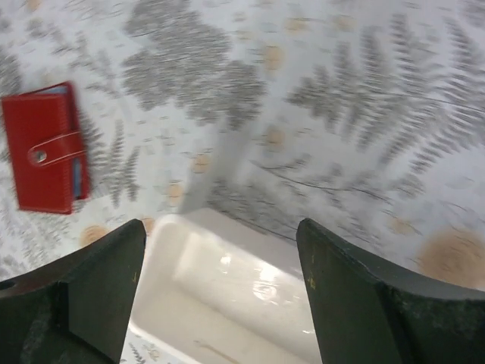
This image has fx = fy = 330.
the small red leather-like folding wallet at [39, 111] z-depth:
27.7 cm
